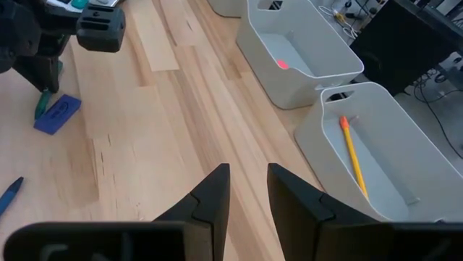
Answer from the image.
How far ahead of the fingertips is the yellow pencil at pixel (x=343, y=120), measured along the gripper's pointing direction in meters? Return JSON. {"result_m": 0.272}
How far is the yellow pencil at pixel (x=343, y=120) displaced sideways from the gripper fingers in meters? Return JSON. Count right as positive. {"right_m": 0.177}
